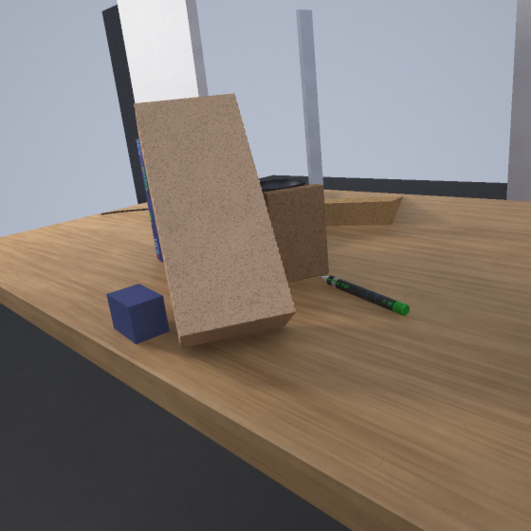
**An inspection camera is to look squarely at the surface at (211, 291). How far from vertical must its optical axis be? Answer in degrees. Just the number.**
53

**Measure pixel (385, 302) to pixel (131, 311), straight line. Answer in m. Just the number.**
0.207

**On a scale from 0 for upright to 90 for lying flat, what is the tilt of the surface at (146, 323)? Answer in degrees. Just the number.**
0

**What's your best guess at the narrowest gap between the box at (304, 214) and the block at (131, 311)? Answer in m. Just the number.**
0.125

